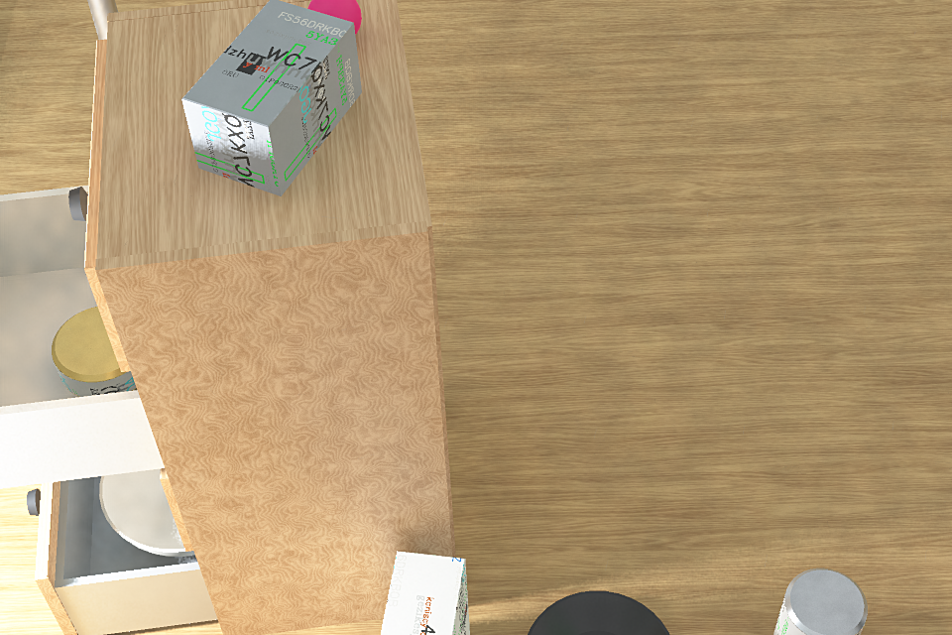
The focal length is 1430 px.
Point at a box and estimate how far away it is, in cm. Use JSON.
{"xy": [274, 96], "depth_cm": 98.6}
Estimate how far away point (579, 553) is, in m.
1.457
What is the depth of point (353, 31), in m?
1.039
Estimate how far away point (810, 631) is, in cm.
127.7
